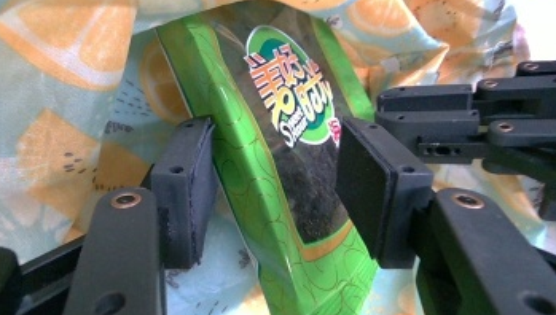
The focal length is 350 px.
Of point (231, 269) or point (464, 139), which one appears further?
point (464, 139)

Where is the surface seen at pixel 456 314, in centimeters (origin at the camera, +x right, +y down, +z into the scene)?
(3.2, 2.9, 6.6)

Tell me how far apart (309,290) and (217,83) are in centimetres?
6.0

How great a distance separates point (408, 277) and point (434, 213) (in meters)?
0.099

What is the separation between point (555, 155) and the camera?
0.413 ft

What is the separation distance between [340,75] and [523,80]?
81mm

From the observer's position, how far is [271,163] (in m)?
0.096

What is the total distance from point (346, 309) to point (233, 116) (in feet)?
0.202

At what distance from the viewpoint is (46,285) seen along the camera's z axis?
0.199 ft

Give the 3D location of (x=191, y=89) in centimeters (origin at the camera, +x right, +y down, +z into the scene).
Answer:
(-2.5, -2.0, 9.8)

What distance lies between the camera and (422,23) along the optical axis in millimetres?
173

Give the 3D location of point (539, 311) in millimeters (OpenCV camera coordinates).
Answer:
(38, 23, 54)

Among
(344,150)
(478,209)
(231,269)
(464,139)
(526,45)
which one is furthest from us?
(526,45)

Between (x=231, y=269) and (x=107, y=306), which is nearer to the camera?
(x=107, y=306)

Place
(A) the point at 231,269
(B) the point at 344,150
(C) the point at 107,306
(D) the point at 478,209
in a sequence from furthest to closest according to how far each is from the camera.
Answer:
(A) the point at 231,269
(B) the point at 344,150
(D) the point at 478,209
(C) the point at 107,306

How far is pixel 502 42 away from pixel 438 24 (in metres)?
0.030

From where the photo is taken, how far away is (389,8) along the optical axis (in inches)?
5.80

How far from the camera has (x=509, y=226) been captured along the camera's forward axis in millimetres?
68

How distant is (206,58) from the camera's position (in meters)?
0.094

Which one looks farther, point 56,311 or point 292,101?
point 292,101

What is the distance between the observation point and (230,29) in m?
0.105

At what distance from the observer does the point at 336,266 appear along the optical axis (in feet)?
0.327

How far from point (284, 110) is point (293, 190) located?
2.6 cm
